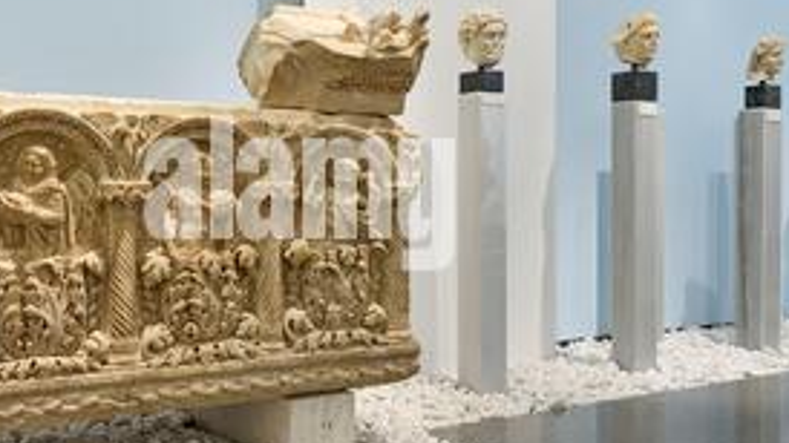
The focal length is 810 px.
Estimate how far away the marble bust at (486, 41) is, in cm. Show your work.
Edges: (483, 11), (483, 70)
Real size ≈ 31.1 cm
Apparent size = 70 − 11 = 59 px
Depth = focal length × real size ÷ apparent size = 810 × 31.1 ÷ 59 = 427.0 cm
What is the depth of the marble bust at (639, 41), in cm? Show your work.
Edges: (641, 12), (641, 70)
Real size ≈ 33.7 cm
Apparent size = 70 − 12 = 58 px
Depth = focal length × real size ÷ apparent size = 810 × 33.7 ÷ 58 = 470.6 cm
